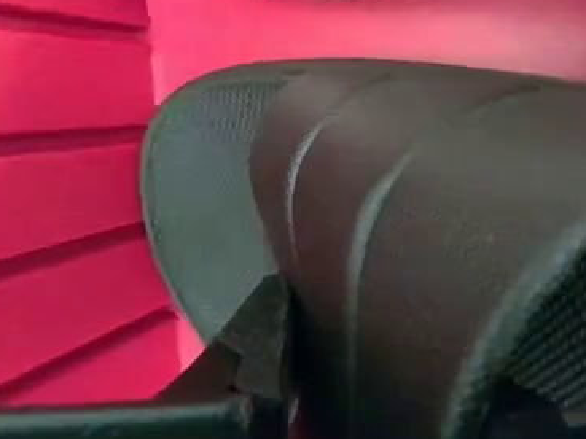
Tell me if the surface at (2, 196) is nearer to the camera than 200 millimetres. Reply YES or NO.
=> YES.
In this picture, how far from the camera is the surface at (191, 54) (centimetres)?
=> About 15.1 centimetres.
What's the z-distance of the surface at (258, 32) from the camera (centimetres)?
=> It's about 14.0 centimetres away.
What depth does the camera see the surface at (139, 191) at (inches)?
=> It's roughly 6.0 inches from the lens.
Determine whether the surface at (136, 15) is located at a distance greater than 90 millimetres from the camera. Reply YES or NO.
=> YES.
